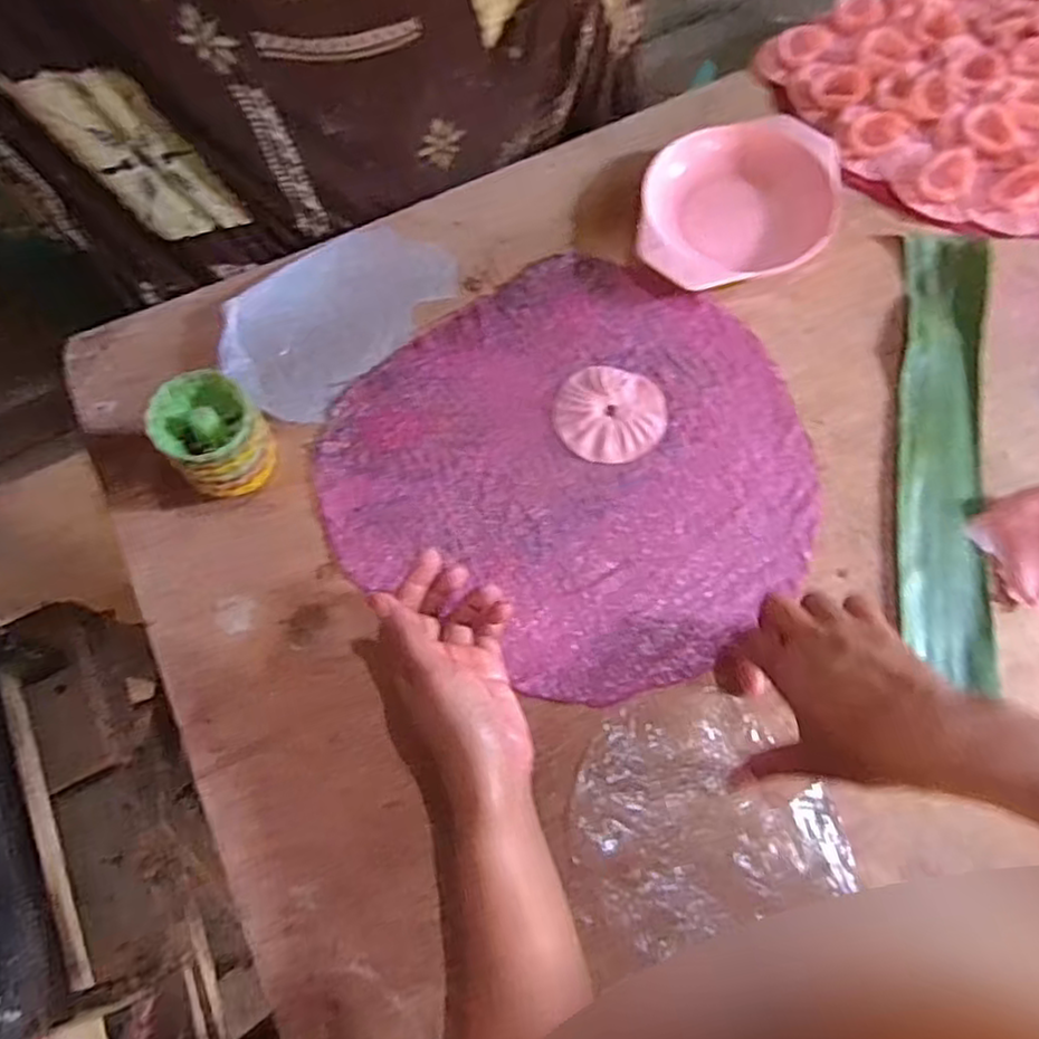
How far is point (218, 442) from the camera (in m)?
0.482
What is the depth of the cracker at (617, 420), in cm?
55.7
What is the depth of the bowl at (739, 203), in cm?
61.3
